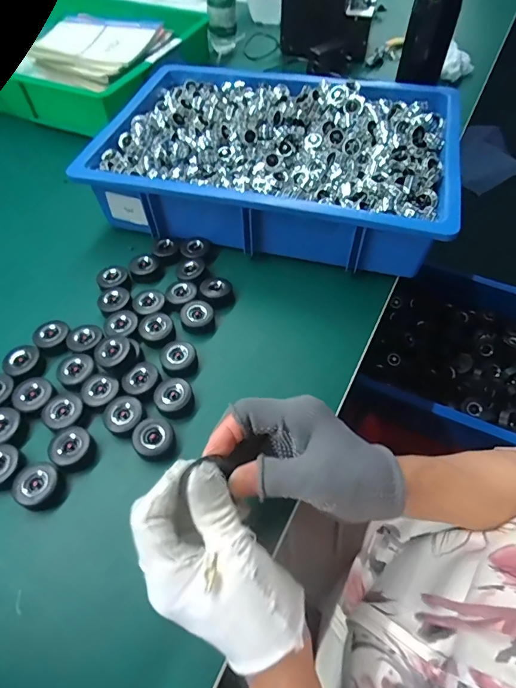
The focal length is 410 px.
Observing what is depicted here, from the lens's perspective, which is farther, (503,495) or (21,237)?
(21,237)

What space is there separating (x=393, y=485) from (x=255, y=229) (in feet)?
1.054

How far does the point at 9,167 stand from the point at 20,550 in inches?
21.83

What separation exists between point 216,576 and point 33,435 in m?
0.252

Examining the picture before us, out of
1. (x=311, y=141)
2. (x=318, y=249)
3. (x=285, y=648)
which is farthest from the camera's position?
(x=311, y=141)

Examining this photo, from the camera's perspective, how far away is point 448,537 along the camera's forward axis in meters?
0.370

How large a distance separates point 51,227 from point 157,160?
0.587 feet

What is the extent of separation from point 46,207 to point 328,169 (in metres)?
0.390

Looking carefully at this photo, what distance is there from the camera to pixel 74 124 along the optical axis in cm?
67.3

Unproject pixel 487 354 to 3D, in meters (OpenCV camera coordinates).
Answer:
(0.388, 0.018, 0.699)

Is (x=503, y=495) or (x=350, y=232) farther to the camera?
(x=350, y=232)

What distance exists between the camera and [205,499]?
0.811 feet

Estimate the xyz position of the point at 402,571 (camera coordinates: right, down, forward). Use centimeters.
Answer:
(13.3, 20.9, 38.0)

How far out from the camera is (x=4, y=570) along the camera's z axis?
1.080 feet

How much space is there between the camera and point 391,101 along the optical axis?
570 millimetres

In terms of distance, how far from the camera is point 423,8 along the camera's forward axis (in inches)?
20.98

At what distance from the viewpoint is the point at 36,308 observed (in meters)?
0.511

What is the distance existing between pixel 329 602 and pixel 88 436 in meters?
0.286

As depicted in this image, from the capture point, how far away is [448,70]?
0.758m

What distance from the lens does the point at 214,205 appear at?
1.534 feet

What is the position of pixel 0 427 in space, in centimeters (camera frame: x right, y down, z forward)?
(-23.8, 7.8, 38.2)

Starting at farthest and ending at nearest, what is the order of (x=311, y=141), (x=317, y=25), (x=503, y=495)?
(x=317, y=25), (x=311, y=141), (x=503, y=495)

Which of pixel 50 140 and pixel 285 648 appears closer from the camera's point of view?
pixel 285 648
